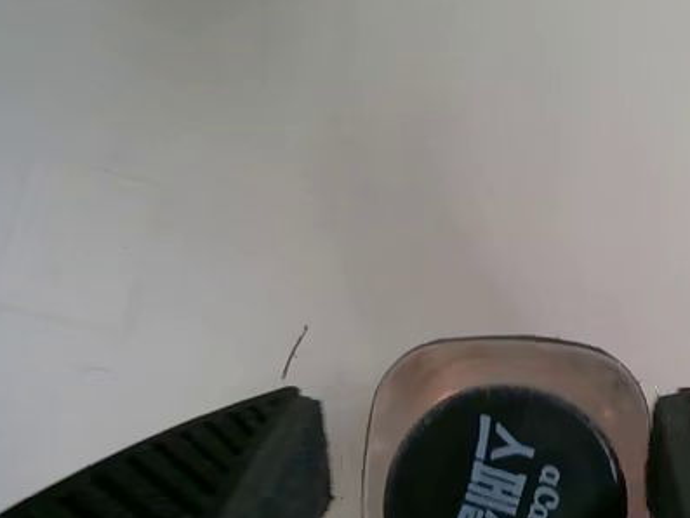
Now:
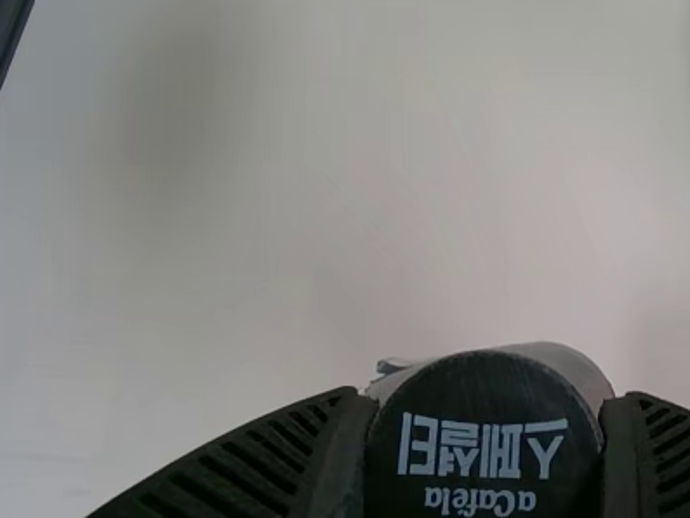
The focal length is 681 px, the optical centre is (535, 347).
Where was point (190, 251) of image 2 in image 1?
[250, 73]
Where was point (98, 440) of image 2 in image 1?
[116, 306]
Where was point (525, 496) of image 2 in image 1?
moved
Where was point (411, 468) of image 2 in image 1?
moved
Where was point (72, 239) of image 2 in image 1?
[91, 26]
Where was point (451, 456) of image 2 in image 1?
moved
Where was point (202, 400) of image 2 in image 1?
[253, 277]
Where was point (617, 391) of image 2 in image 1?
out of view
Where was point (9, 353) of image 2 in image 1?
[4, 171]
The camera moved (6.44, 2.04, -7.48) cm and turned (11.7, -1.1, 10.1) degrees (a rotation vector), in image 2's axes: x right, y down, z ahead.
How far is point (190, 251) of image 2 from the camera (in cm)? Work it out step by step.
Same point in image 1: (250, 73)
Lens distortion: small
Corrected for the turn = (250, 73) rotated by (-11.7, 1.1, -10.1) degrees = (250, 274)
Shift in x = 250 − 190 = 60 px
Pixels from centre = 250 − 535 = -285 px
Depth = (focal length × move right − pixels from centre × move ahead) ÷ shift = (681 × 6.44 − (-285) × (-7.48)) ÷ 60 = (4385.64 − 2131.8) ÷ 60 = 2253.84 ÷ 60 = 37.6 cm
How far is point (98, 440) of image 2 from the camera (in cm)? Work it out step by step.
Same point in image 1: (116, 306)
Lens distortion: small
Corrected for the turn = (116, 306) rotated by (-11.7, 1.1, -10.1) degrees = (137, 519)
Shift in y = 519 − 440 = 79 px
Pixels from centre = 519 − 347 = 172 px
Depth = (focal length × move down − pixels from centre × move ahead) ÷ shift = (681 × 2.04 − 172 × (-7.48)) ÷ 79 = (1389.24 − (-1286.56)) ÷ 79 = 2675.8 ÷ 79 = 33.9 cm
